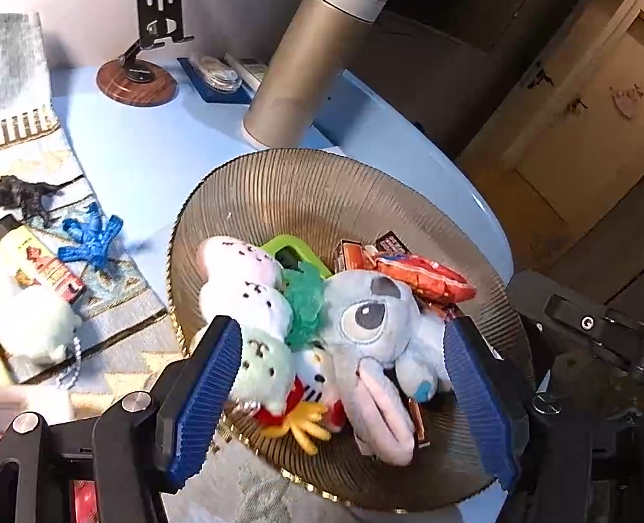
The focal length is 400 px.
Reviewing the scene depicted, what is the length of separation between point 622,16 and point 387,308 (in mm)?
3544

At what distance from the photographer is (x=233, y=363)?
11.3cm

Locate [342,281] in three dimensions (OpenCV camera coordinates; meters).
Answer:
(0.013, 0.012, 0.251)

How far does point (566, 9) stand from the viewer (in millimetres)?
1137

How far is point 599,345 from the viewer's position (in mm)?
126

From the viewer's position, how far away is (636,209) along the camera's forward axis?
5.816 ft

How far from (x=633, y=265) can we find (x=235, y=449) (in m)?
2.15

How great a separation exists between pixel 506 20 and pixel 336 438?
0.93 metres

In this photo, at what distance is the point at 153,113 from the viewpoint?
36.5 centimetres

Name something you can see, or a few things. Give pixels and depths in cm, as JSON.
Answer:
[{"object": "pale blue desk", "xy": [133, 155], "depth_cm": 31.9}, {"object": "blue spiky toy", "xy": [94, 234], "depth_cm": 23.4}, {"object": "grey-blue plush toy", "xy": [376, 320], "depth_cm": 23.1}, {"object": "red-orange snack packet", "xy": [428, 278], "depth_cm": 27.6}]

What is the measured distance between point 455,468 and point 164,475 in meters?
0.21

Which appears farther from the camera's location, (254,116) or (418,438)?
(254,116)

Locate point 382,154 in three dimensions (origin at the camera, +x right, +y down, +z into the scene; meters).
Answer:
(0.072, -0.128, 0.467)

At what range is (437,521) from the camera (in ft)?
0.77

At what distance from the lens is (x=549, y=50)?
4.187 feet

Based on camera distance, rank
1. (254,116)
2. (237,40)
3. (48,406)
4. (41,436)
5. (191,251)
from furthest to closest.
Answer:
1. (237,40)
2. (254,116)
3. (191,251)
4. (48,406)
5. (41,436)

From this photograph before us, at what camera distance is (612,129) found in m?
2.73

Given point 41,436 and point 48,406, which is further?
point 48,406
